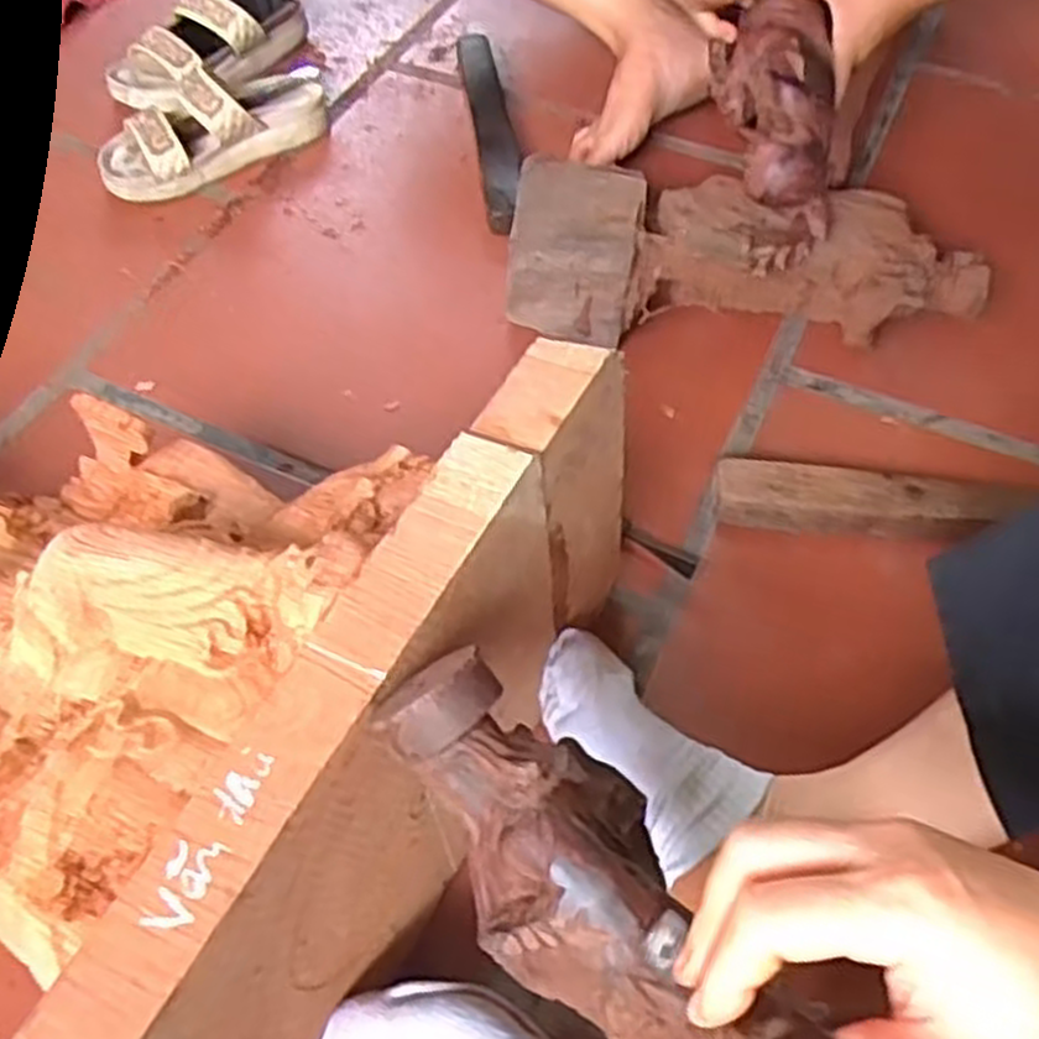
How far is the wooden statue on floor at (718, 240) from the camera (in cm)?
79.0
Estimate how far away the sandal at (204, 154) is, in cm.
91.1
